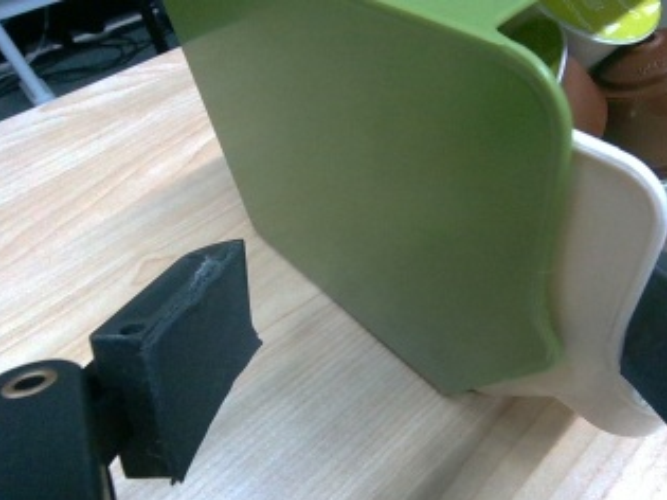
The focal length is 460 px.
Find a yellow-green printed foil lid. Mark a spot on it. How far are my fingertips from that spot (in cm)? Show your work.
Where the fingertips would meet: pixel (424, 284), depth ≈ 11.4 cm
Yellow-green printed foil lid: pixel (617, 22), depth ≈ 13.5 cm
Ahead = object depth − fingertip depth = 13.5 − 11.4 = 2.1 cm
Right of the fingertips ≈ 5.9 cm
Down from the fingertips ≈ -7.6 cm
Total distance = √(ahead² + right² + down²) = √(2.1² + 5.9² + (-7.6)²) = 9.8 cm
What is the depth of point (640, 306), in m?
0.08
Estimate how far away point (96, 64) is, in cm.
149.7
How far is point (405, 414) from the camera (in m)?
0.16
